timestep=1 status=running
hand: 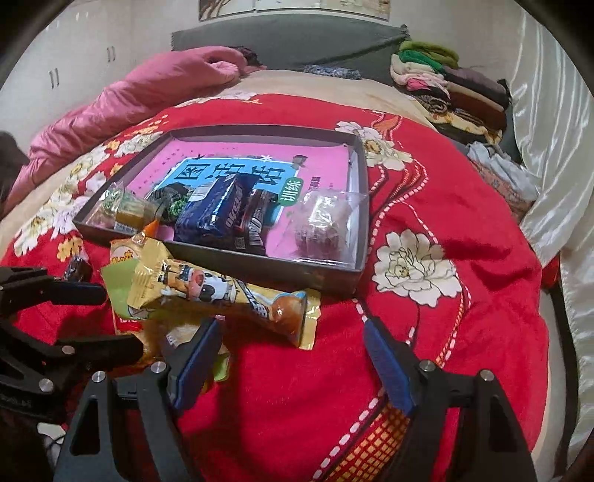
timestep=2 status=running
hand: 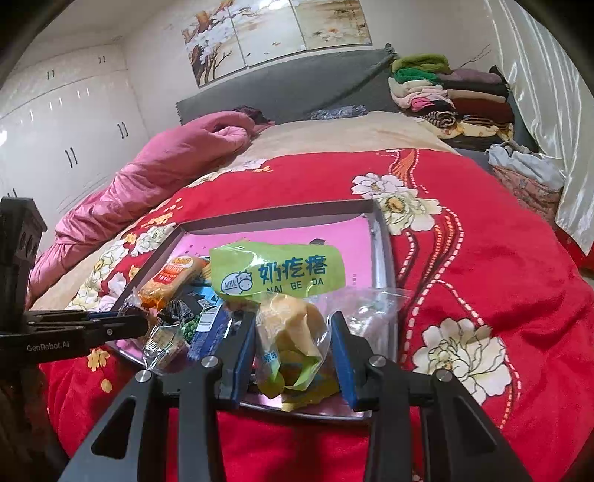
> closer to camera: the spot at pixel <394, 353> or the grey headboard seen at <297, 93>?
the spot at pixel <394, 353>
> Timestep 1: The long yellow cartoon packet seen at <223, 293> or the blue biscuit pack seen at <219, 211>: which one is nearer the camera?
the long yellow cartoon packet
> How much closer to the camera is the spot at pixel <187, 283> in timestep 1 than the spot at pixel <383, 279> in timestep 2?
7.6 cm
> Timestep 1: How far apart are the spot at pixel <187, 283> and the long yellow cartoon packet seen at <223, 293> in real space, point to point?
1.9 cm
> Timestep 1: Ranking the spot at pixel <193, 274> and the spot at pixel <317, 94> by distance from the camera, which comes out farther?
the spot at pixel <317, 94>
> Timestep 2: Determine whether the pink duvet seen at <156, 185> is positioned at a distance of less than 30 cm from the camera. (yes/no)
no
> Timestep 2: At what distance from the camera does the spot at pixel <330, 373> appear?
10.9 cm
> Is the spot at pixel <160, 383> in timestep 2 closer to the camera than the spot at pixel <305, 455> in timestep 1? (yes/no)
yes
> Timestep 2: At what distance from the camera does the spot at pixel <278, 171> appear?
50.5 cm
